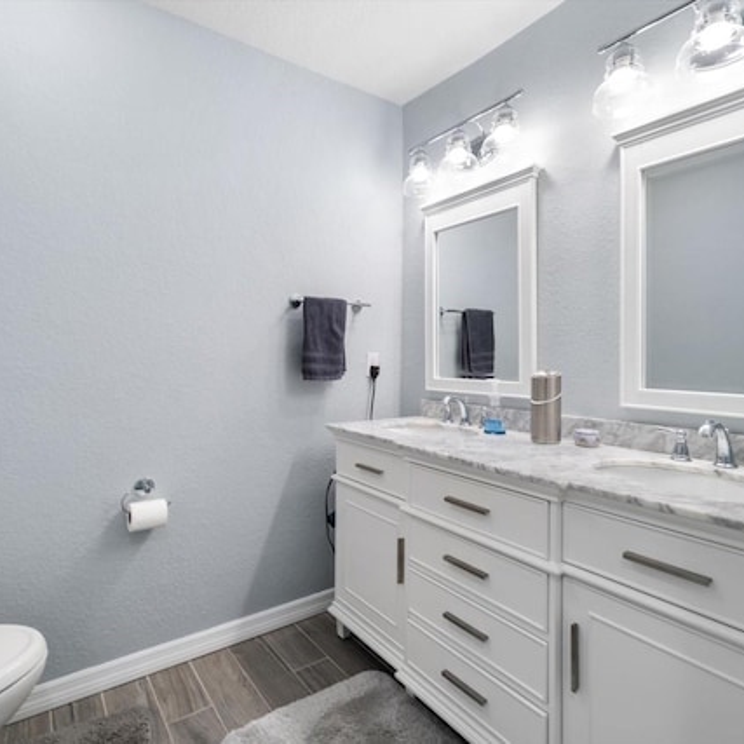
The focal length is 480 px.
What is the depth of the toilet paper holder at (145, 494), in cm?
174.0
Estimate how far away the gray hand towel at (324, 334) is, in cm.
207.4
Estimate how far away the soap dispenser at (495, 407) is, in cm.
197.1
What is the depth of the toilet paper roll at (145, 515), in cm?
166.4
